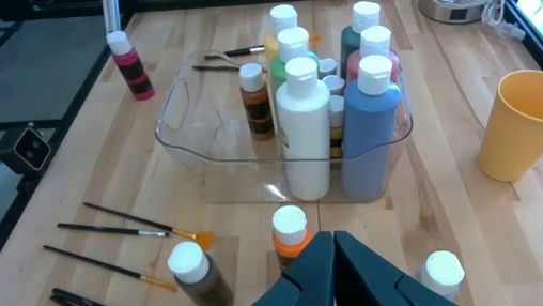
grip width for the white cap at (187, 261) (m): 0.032
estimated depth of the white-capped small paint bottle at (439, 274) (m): 0.244
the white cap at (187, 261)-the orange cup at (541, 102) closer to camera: white cap
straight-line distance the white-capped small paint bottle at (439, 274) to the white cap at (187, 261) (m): 0.186
